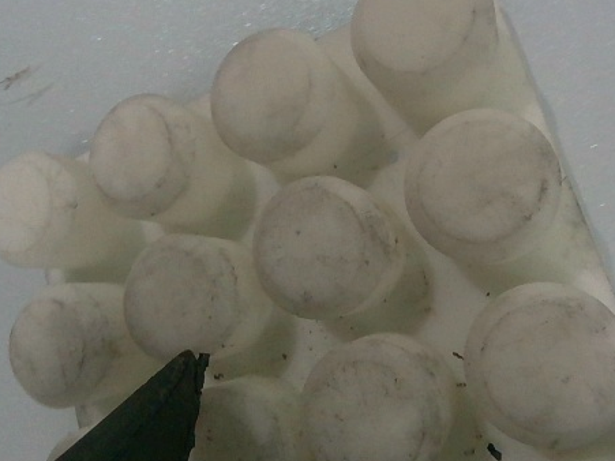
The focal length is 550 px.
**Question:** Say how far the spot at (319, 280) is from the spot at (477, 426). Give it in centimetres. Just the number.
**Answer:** 4.0

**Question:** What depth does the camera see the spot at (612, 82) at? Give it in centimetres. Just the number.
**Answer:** 10.8

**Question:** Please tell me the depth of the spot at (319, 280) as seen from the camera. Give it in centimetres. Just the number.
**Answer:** 9.6

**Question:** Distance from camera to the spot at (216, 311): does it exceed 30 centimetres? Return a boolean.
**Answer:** False

